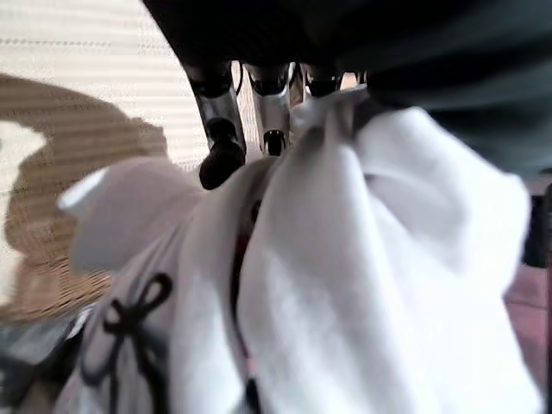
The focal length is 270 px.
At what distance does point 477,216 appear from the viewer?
0.065 meters

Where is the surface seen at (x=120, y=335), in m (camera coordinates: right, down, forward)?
(-0.052, 0.037, 0.088)

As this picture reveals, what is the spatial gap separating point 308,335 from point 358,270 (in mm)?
18

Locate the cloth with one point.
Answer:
(344,284)

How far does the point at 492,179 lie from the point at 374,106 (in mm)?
34

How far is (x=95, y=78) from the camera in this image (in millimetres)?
261

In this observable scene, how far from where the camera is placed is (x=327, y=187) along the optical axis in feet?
0.228

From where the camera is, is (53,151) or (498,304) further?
(53,151)

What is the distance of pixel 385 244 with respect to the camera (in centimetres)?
6.9

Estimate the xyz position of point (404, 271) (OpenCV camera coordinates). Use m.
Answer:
(0.031, 0.012, 0.068)

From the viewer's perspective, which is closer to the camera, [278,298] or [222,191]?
[278,298]

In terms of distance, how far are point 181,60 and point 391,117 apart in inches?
2.81

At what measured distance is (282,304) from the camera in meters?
0.062

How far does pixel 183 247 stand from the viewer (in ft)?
0.262

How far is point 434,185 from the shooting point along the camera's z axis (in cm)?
6.4

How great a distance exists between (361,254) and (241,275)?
32 millimetres

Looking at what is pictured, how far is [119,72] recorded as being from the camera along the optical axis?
272 millimetres

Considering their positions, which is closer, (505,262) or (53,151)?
(505,262)
